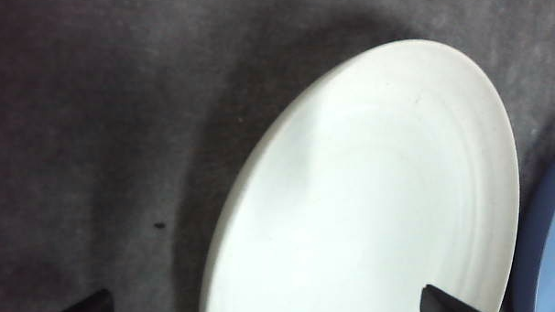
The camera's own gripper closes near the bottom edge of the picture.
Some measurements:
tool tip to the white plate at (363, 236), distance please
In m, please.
Close to 0.10 metres.
